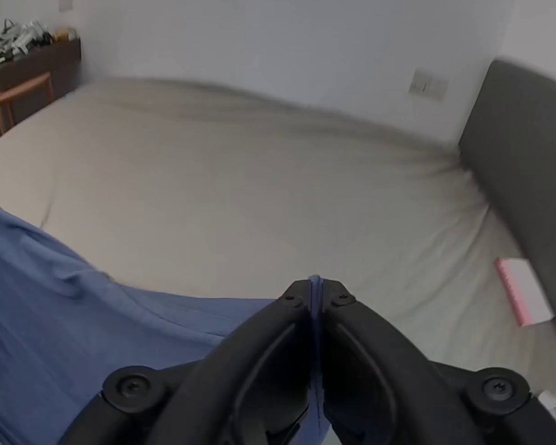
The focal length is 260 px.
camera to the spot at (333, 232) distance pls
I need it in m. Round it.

0.58 meters

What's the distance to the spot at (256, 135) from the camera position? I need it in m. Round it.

0.85 meters

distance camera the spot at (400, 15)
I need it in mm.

721 millimeters

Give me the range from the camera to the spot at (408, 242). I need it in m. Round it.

0.57 meters

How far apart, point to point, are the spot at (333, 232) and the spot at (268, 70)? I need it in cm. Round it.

85 centimeters

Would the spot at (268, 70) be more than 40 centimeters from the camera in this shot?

yes

